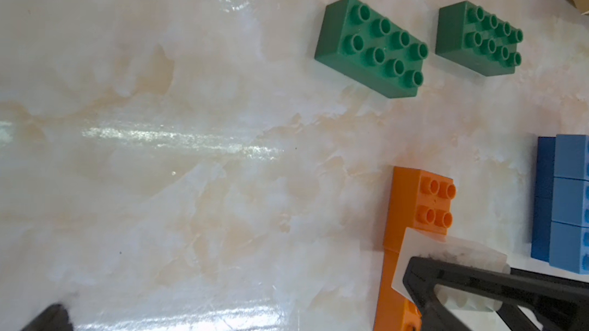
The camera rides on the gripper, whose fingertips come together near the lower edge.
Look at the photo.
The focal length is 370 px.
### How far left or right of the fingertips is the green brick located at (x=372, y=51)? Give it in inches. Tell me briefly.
2.6 inches to the right, more or less.

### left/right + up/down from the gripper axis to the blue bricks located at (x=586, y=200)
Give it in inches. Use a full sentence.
Move the gripper 9.8 inches to the right and 3.5 inches down.

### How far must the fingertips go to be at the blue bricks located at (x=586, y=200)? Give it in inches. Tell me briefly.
Approximately 12.0 inches.

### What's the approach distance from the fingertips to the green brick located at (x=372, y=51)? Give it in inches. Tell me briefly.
About 4.9 inches along the axis.

